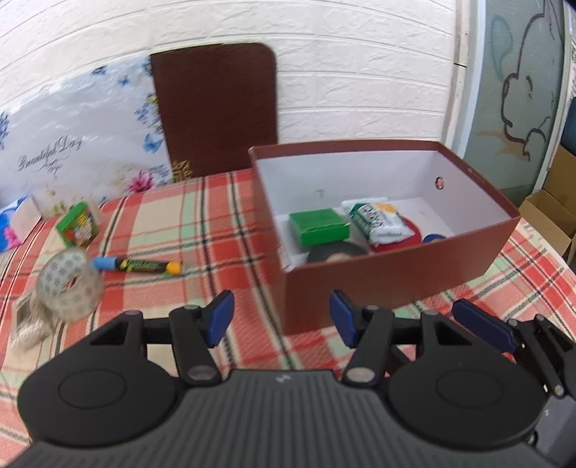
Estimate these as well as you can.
(1) Work out how far point <365, 40> is from the camera's viewpoint. Answer in a sentence.
Solution: In this image, the depth of point <365, 40> is roughly 43 cm.
(2) Range to point <190, 315>? Answer in a sentence.
Solution: Relative to the camera, point <190, 315> sits at a depth of 9 cm.
(3) what is distance of point <87, 246> to the camera
Answer in a sentence.
Solution: In camera coordinates, point <87, 246> has a depth of 34 cm.
(4) How far away from the viewer does point <234, 331> sit? Answer in a sentence.
Solution: From where the picture was taken, point <234, 331> is about 25 cm away.
